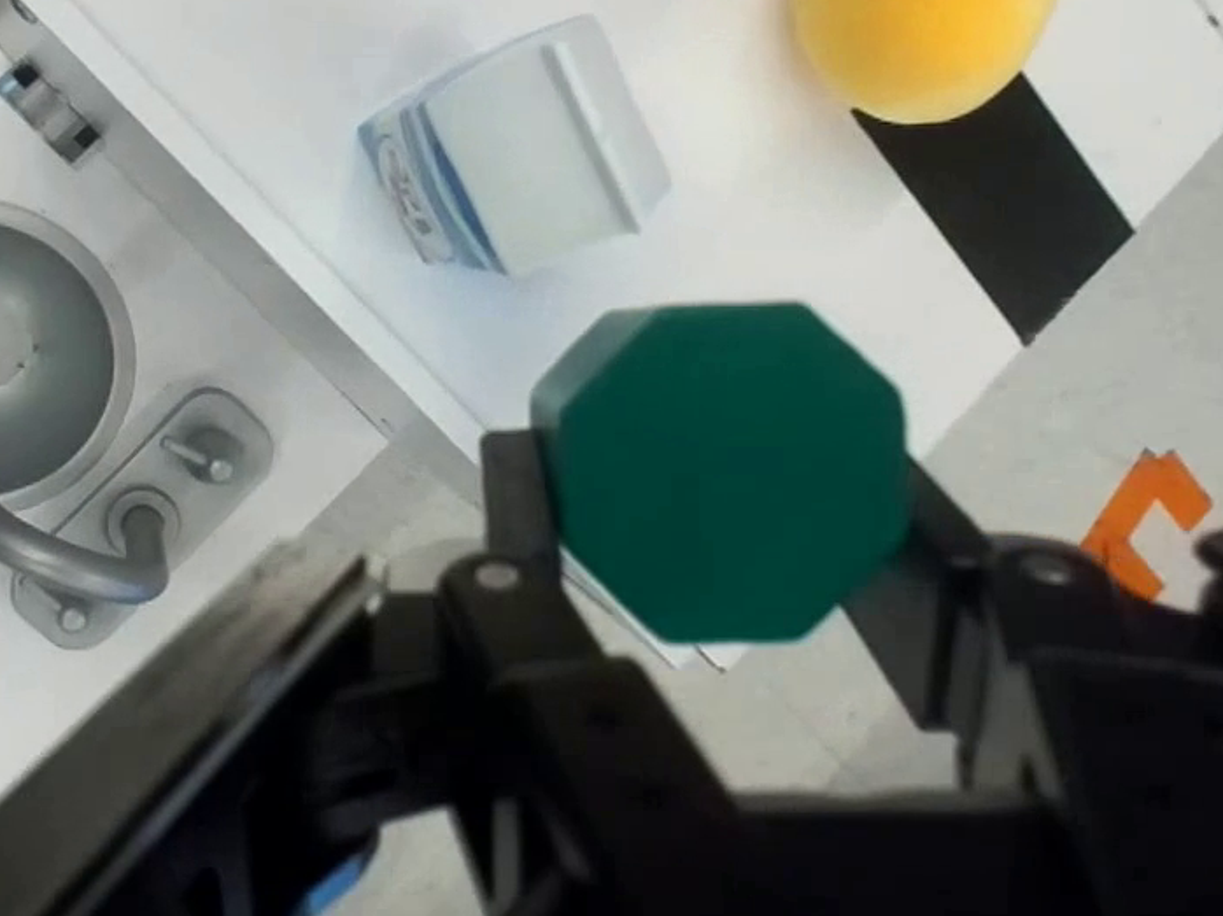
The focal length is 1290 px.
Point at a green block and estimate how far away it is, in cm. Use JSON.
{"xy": [712, 414], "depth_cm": 14.8}
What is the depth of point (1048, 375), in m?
1.345
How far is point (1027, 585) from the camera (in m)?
0.127
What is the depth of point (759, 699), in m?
1.355
